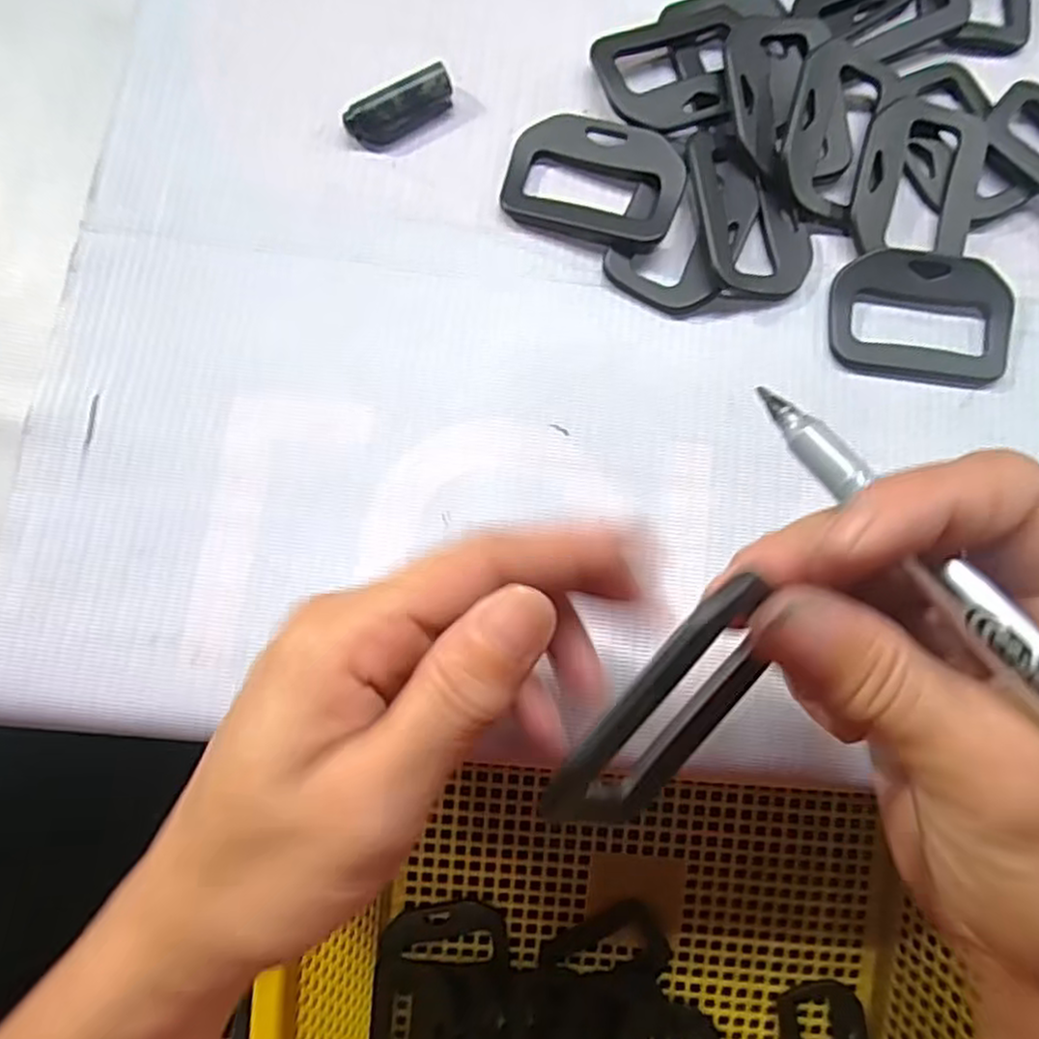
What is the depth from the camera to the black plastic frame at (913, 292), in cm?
24.2
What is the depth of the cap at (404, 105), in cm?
25.1
